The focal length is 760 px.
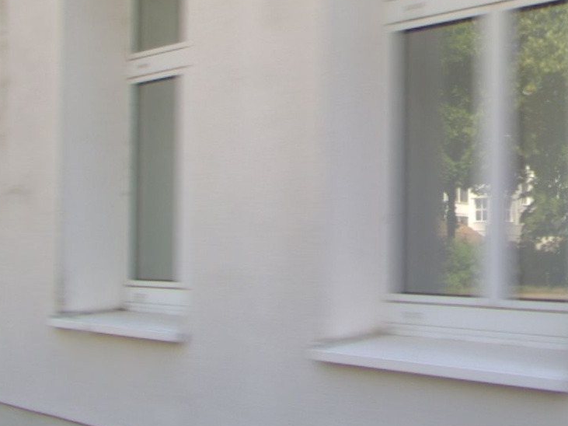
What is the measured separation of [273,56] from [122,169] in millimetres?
1770

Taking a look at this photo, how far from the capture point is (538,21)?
2850 millimetres

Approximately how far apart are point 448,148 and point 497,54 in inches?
32.4

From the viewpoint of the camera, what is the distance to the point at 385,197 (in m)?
3.37

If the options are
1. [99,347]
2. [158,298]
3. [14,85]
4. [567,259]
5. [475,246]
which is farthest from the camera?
[14,85]

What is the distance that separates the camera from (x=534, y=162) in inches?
132

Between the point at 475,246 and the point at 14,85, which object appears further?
the point at 14,85

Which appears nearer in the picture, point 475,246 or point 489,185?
point 489,185

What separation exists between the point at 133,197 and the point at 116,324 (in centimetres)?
72

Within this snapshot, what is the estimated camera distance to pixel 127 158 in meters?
4.88

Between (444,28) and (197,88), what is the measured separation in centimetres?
164

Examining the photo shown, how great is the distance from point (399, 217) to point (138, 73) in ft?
7.20

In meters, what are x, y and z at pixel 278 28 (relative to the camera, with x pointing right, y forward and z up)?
(-0.01, 3.37, 0.76)

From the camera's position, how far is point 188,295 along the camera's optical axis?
4406 millimetres

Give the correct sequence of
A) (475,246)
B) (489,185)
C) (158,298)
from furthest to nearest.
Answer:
(158,298), (475,246), (489,185)

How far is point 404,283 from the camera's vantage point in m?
3.36

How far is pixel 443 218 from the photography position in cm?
373

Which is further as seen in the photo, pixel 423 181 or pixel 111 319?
pixel 111 319

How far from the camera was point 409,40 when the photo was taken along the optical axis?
3.36 meters

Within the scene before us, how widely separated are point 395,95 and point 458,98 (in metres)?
0.47

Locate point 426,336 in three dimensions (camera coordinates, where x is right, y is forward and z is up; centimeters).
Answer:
(60, 319, -51)

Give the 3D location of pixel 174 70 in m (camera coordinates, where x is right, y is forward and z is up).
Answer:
(-0.59, 4.58, 0.77)

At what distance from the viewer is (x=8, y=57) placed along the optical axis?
16.8 ft
